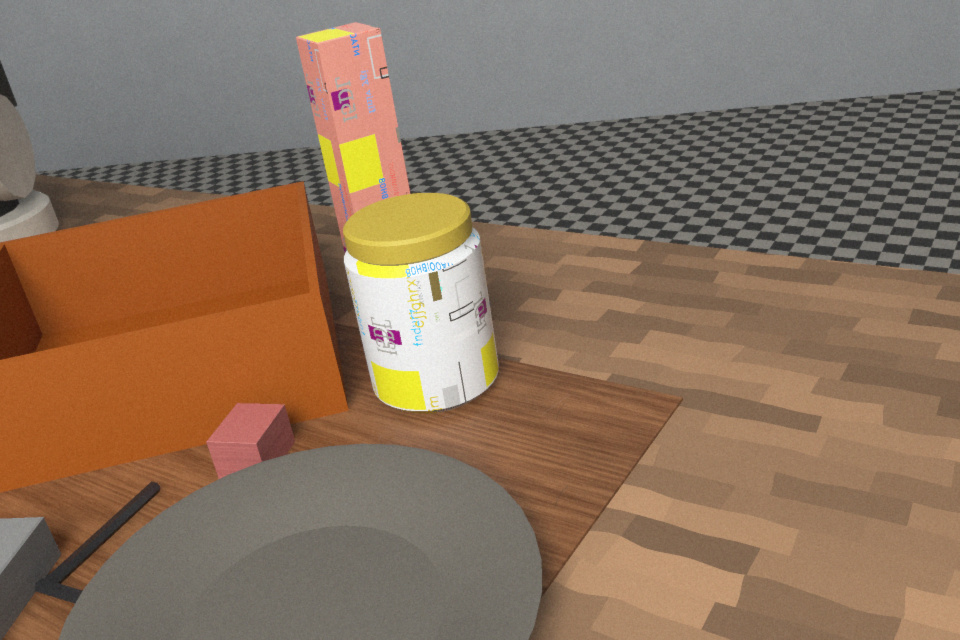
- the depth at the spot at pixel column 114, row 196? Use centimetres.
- Approximately 102.3 cm.
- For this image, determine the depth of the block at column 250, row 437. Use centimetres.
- Approximately 50.9 cm.
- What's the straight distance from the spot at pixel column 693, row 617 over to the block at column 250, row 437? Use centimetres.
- Approximately 25.6 cm.
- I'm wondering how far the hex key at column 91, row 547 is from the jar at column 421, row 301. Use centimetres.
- Approximately 21.7 cm.
